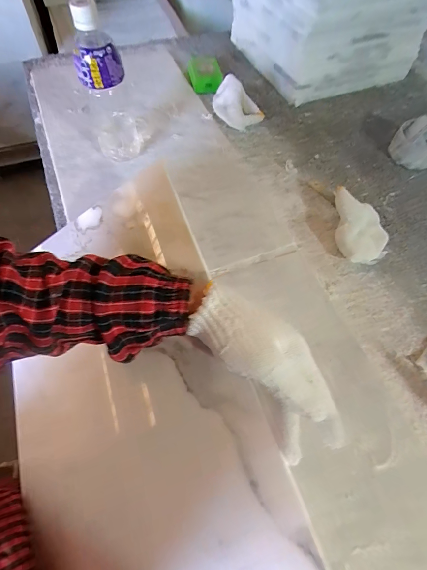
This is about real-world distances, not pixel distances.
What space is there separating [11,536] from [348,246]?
1.657 feet

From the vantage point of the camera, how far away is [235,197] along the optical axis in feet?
1.709

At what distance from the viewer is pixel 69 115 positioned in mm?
599

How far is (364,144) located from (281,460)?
57.7 centimetres

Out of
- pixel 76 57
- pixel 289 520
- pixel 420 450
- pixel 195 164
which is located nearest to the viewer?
pixel 289 520

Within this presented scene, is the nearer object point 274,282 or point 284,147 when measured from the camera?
point 274,282

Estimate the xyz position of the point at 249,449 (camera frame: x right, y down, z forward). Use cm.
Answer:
(3.0, 14.0, 26.8)

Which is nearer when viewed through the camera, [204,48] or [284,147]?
[284,147]

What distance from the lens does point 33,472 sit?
0.354 m

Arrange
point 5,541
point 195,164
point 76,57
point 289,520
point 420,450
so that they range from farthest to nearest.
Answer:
point 195,164 > point 76,57 > point 420,450 > point 5,541 > point 289,520

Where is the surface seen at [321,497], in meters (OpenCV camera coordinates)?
(0.106, 0.209, 0.310)

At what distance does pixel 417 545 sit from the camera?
296 mm

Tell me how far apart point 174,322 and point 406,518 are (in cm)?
29.9

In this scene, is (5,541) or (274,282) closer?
(5,541)

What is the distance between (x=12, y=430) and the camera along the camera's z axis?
1.093 metres

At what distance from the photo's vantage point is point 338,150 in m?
0.584

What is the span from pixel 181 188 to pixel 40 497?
43.2 cm

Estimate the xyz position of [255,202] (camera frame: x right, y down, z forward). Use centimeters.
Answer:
(6.8, -13.5, 51.3)

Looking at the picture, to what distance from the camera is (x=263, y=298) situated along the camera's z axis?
0.411 meters

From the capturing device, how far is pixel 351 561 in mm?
289

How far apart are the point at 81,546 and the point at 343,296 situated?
41.6cm

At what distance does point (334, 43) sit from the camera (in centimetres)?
57.7
